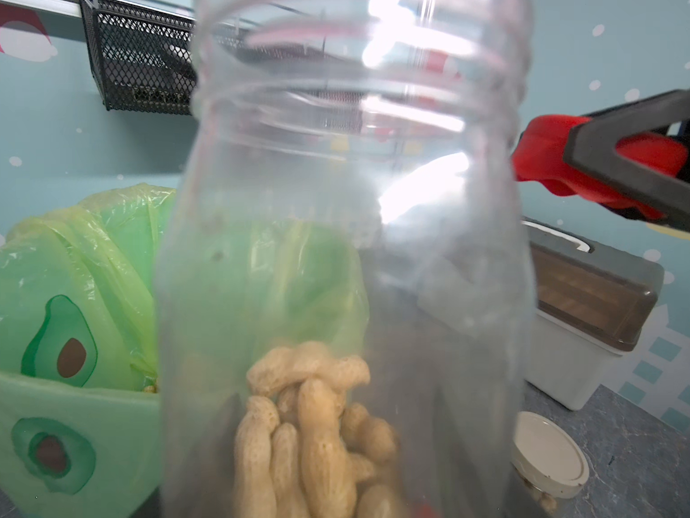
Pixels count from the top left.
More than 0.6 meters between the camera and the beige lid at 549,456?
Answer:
No.
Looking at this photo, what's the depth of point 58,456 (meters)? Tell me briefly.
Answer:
Estimated at 0.113 meters.
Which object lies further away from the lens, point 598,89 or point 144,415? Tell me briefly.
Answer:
My answer is point 598,89.
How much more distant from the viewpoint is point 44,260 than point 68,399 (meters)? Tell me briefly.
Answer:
Point 44,260 sits 0.077 meters further back.
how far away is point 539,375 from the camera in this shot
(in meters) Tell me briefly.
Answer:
The camera is 0.516 meters from point 539,375.
